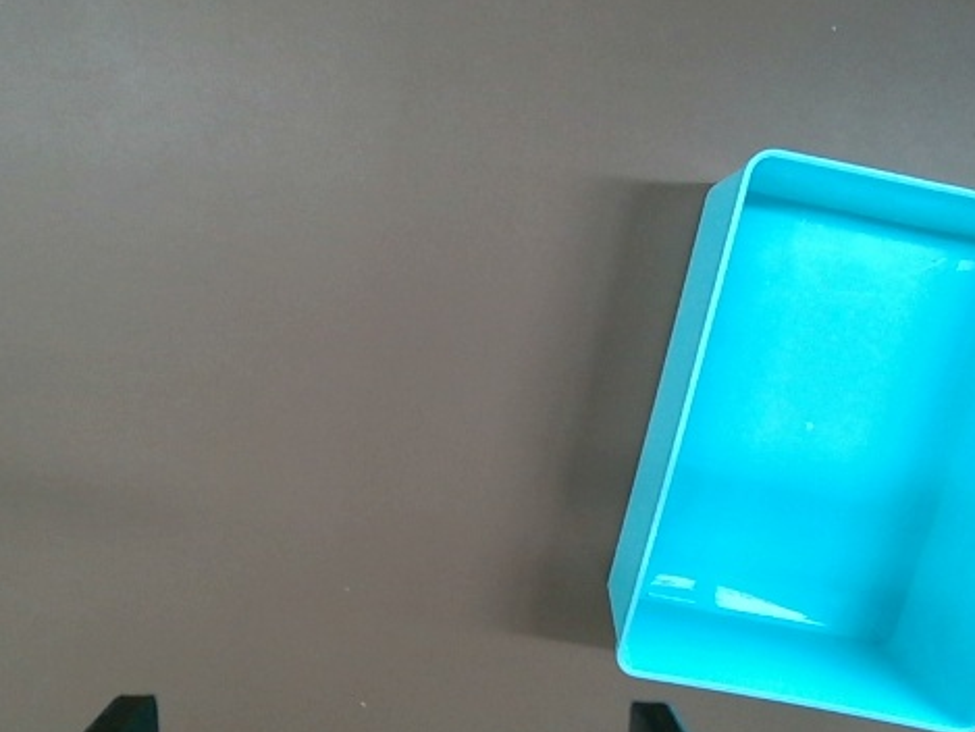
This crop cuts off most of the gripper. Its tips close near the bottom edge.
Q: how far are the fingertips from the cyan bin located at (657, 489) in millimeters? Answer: 358mm, roughly.
